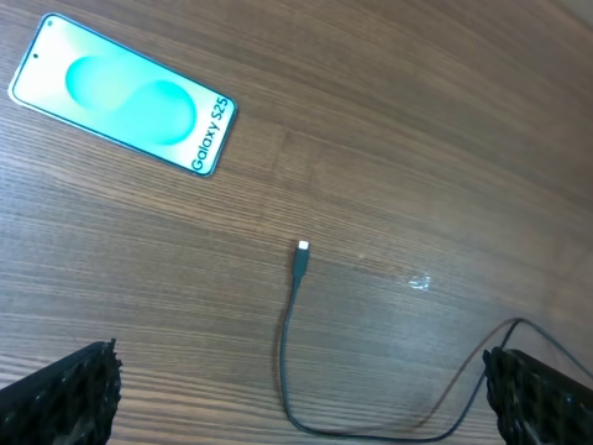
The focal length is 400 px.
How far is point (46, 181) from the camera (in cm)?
28.7
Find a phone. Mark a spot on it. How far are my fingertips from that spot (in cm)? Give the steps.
Where the fingertips would meet: pixel (308, 365), depth ≈ 9.5 cm
Phone: pixel (84, 79), depth ≈ 29.4 cm
Ahead = object depth − fingertip depth = 29.4 − 9.5 = 19.9 cm
Right of the fingertips ≈ -16.8 cm
Down from the fingertips ≈ -14.0 cm
Total distance = √(ahead² + right² + down²) = √(19.9² + (-16.8)² + (-14.0)²) = 29.6 cm
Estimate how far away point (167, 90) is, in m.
0.31
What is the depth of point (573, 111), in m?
0.51
